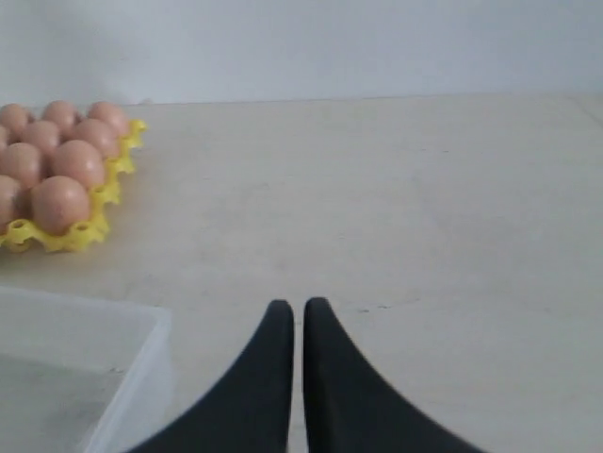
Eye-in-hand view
Estimate, in the real 3D scene, the distance from the tray near (71, 235) to the point at (18, 20). Give it in centimeters.
Approximately 38.8 cm

Which is at less depth: the point at (116, 322) or the tray near (71, 235)?
The point at (116, 322)

Determine the distance from the point at (350, 427) to the point at (171, 117). Give it in centimeters.
Approximately 62.0 cm

What is the distance between the camera and the point at (350, 131)? Give it in centimeters.
Approximately 59.0 cm

What's the z-distance of the point at (593, 209) from the camera? Give it in centimeters.
Approximately 44.0 cm

Camera-to-point at (476, 399) range? Give it in centimeters.
Approximately 28.7 cm

Less than 43 cm between the lens and the point at (171, 117)?
Nope

